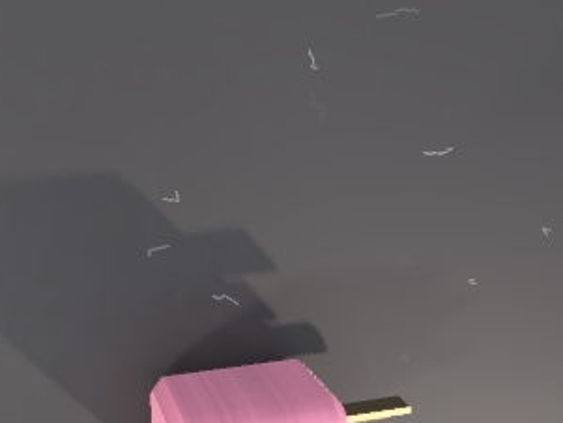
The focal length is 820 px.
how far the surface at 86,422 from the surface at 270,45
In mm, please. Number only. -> 100
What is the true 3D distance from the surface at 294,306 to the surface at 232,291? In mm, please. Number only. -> 17
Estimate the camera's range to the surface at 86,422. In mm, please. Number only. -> 196
